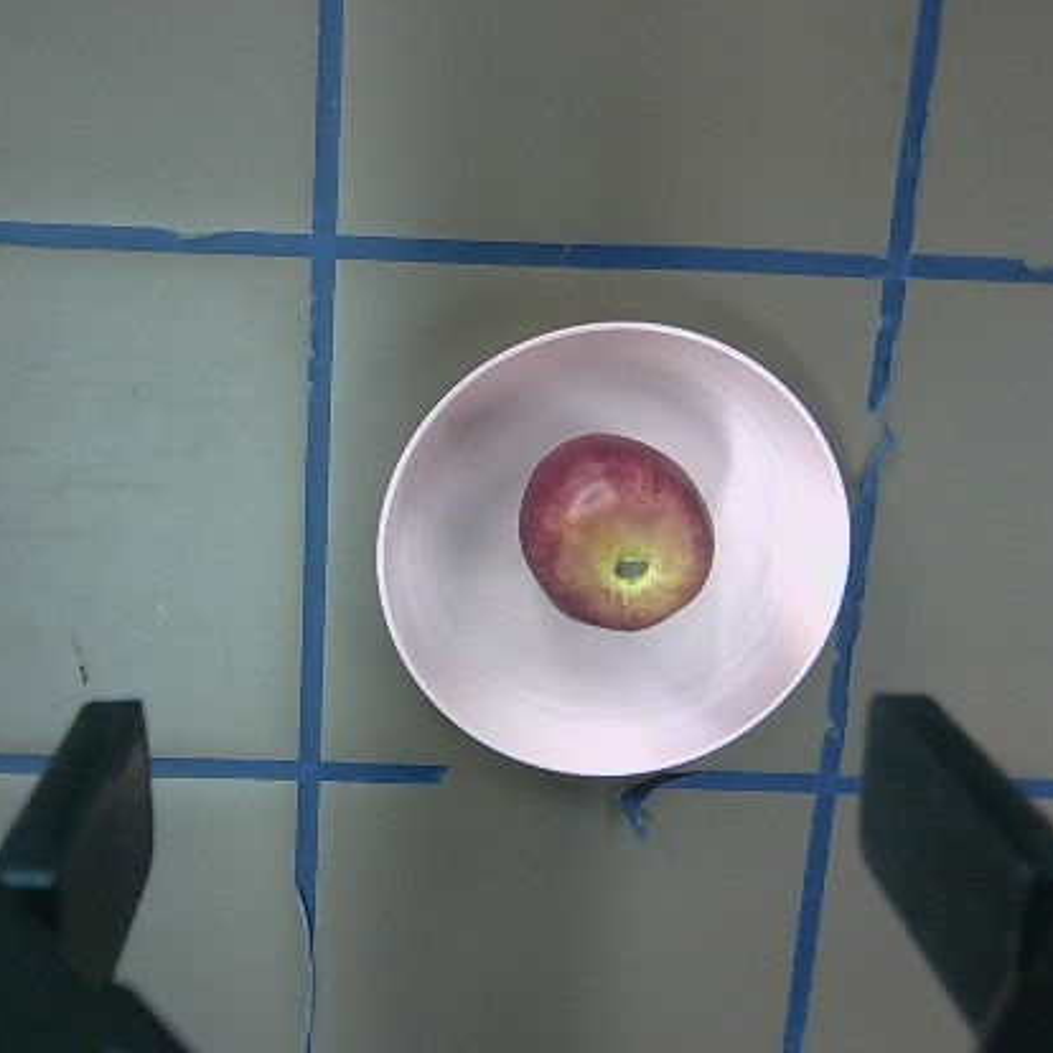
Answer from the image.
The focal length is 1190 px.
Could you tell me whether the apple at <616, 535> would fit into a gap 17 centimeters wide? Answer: Yes
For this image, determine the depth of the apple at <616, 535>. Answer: 43.7 centimeters
